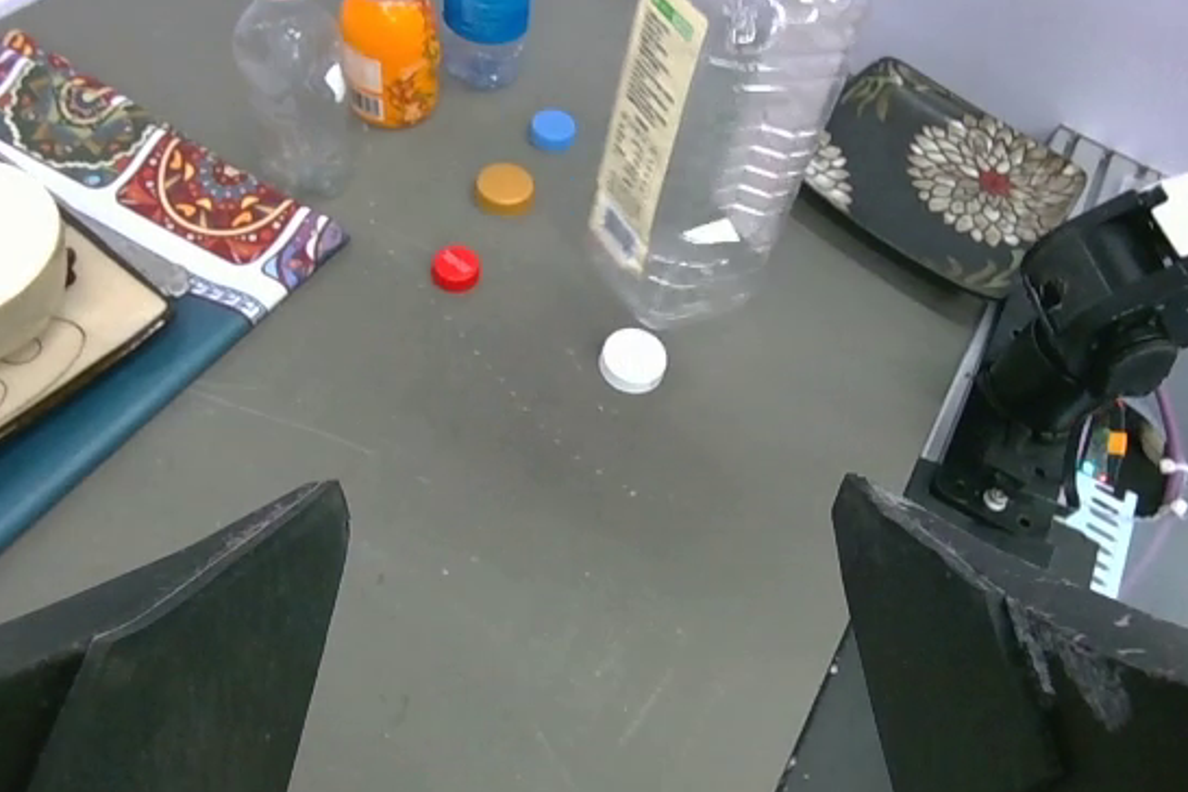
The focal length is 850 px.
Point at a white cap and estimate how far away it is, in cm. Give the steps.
Position in the image: (634, 362)
Edges: (602, 351), (664, 371)
Apparent span = √((664 - 602)² + (371 - 351)²) = 65 px
Actual span ≈ 3.9 cm
Distance = focal length · actual span / apparent span = 850 · 3.9 / 65 = 51.0 cm
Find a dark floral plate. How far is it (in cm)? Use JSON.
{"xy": [941, 162], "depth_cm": 65.9}
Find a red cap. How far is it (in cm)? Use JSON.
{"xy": [455, 268], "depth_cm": 52.8}
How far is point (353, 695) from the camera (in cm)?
39.6
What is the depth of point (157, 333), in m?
0.473
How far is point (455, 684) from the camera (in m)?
0.405
